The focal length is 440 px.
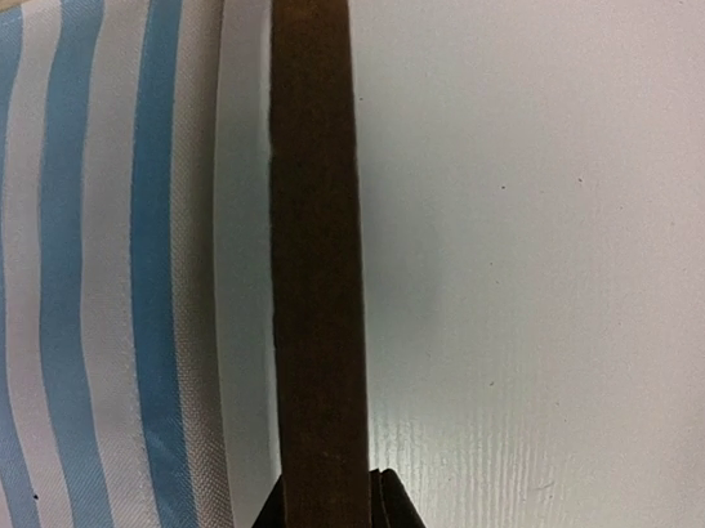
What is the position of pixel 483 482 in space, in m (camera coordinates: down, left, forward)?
(0.112, -0.068, 0.203)

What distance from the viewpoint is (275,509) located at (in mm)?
75

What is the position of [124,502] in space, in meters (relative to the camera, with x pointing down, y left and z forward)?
(0.134, 0.127, 0.201)

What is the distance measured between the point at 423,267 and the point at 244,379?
0.102 metres

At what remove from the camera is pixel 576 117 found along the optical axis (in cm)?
21.4

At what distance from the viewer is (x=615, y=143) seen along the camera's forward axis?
0.699 feet

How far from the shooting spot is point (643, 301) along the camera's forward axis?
0.680 ft

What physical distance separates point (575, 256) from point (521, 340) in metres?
0.052

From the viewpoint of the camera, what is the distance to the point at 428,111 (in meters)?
0.215

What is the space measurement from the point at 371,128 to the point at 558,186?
102 millimetres

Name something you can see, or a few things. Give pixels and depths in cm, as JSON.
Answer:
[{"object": "end board", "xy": [315, 276], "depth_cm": 5.9}]

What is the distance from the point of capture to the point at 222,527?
0.195m

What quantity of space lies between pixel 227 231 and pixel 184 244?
2.3 cm

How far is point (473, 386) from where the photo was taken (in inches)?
8.11

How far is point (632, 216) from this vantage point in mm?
210
